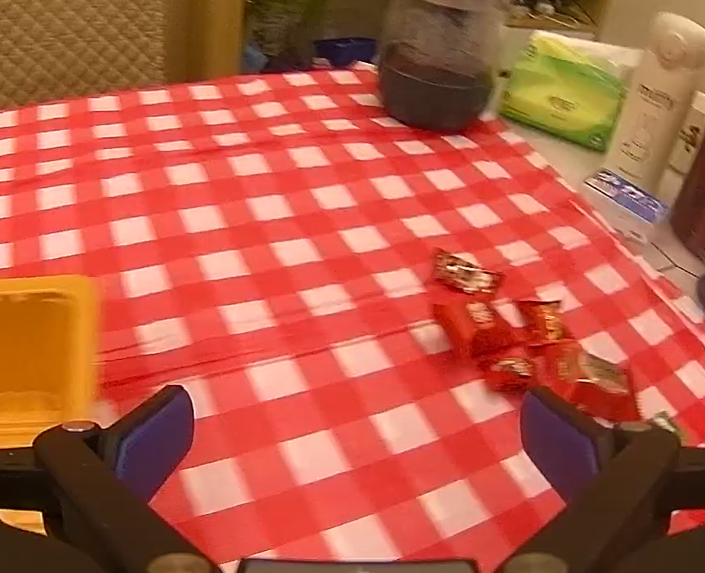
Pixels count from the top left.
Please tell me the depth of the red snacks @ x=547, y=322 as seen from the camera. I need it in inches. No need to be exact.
16
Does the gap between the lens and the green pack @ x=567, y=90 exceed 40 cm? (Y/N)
Y
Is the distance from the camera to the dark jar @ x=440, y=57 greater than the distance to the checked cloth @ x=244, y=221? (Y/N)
Y
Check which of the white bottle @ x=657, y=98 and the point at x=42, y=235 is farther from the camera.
white bottle @ x=657, y=98
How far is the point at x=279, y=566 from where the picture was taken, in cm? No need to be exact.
6
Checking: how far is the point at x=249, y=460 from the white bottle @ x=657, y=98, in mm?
484
